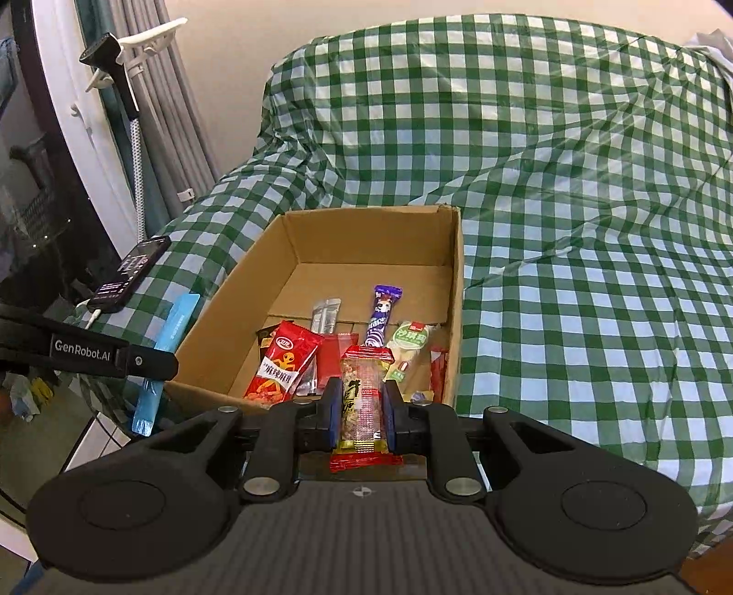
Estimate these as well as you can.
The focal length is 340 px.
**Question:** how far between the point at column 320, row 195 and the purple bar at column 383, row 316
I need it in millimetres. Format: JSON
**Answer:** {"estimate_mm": 394}

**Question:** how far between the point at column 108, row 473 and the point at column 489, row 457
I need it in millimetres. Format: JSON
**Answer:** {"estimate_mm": 91}

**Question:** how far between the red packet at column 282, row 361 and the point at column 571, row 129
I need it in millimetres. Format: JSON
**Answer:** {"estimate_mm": 644}

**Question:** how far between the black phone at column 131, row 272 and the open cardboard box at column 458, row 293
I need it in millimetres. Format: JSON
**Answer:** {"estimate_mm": 415}

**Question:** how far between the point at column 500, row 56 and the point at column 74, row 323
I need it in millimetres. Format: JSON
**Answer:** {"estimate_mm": 872}

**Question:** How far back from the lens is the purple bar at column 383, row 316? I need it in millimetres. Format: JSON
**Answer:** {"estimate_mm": 423}

